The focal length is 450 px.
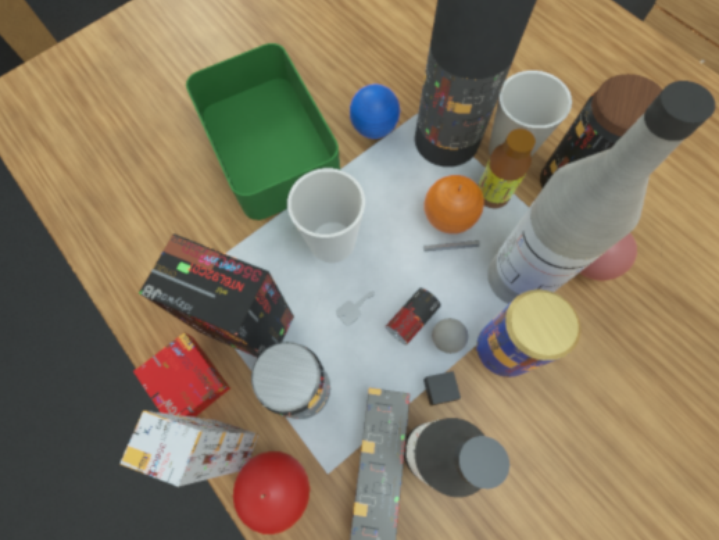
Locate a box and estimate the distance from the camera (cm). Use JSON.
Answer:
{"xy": [218, 296], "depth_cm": 38.7}

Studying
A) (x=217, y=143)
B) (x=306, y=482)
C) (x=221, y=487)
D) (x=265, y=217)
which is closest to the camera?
(x=306, y=482)

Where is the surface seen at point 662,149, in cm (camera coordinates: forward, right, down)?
(29.4, 18.9, -7.5)

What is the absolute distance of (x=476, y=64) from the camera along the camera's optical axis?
0.450 m

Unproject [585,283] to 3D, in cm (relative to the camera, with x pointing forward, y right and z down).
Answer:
(55.5, 27.0, 1.7)

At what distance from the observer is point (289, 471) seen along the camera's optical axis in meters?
0.427

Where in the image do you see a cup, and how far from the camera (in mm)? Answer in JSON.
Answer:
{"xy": [530, 107], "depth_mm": 588}

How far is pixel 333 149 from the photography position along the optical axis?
577 millimetres

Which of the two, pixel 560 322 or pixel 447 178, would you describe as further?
pixel 447 178

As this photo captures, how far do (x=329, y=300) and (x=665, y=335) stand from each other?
39.0cm

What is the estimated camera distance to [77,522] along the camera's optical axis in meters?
1.120

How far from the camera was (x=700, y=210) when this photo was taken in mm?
589

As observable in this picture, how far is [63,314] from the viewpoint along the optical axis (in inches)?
51.97

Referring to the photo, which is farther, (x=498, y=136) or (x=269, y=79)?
(x=269, y=79)

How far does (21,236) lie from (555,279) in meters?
1.605

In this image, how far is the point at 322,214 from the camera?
1.840 ft

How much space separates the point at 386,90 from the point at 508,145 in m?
0.178

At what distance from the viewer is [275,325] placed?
18.75 inches

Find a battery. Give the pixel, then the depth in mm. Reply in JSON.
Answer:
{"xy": [412, 315], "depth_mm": 506}

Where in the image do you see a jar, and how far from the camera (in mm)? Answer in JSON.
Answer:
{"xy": [290, 381], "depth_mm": 401}

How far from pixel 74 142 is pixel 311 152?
1.127ft
